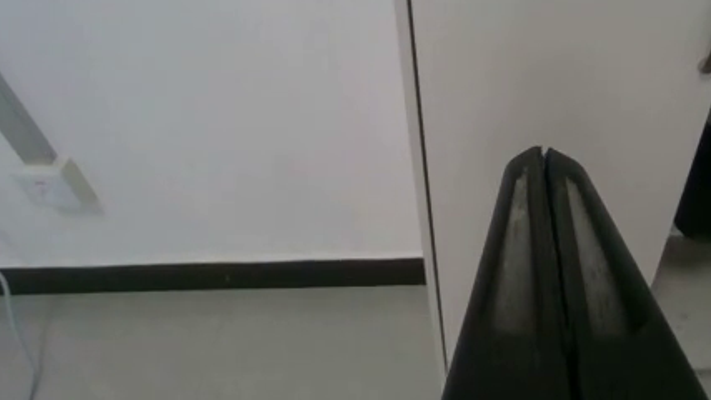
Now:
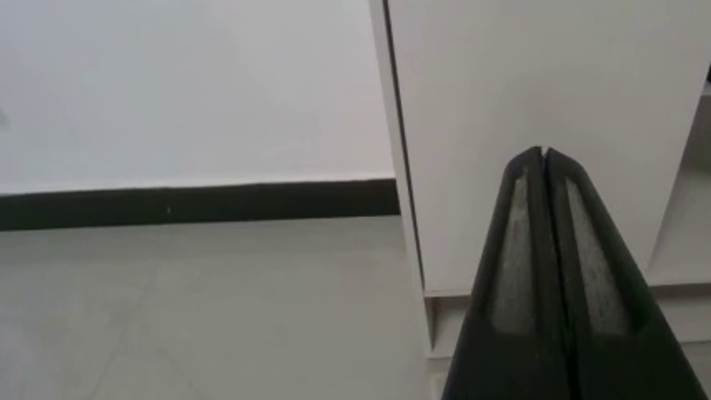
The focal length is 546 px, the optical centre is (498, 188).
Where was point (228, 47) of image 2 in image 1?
[290, 163]
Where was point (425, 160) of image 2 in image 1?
[457, 299]
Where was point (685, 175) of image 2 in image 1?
[662, 269]
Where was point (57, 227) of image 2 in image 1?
[135, 290]
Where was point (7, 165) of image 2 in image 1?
[100, 243]
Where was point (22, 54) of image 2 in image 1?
[124, 166]
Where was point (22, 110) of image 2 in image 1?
[118, 205]
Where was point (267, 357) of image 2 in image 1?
out of view
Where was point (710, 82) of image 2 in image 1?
[676, 228]
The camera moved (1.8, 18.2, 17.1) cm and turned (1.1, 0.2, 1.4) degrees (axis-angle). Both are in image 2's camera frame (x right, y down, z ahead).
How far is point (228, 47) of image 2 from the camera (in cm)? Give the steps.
In image 1: (290, 163)
Lens distortion: small
Corrected for the turn = (290, 163) rotated by (-1.1, -0.2, -1.4) degrees = (288, 179)
Disparity in y = 179 - 47 = 132 px
Pixels from centre = 179 - 188 = -9 px
Depth = (focal length * move down - pixels from centre * move ahead) / disparity = (546 * 18.2 - (-9) * 17.1) / 132 = (9937.2 - (-153.9)) / 132 = 10091.1 / 132 = 76.4 cm
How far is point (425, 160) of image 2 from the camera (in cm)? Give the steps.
In image 1: (457, 299)
Lens distortion: small
Corrected for the turn = (457, 299) rotated by (-1.1, -0.2, -1.4) degrees = (458, 311)
Disparity in y = 311 - 160 = 151 px
Pixels from centre = 311 - 188 = 123 px
Depth = (focal length * move down - pixels from centre * move ahead) / disparity = (546 * 18.2 - 123 * 17.1) / 151 = (9937.2 - 2103.3) / 151 = 7833.9 / 151 = 51.9 cm
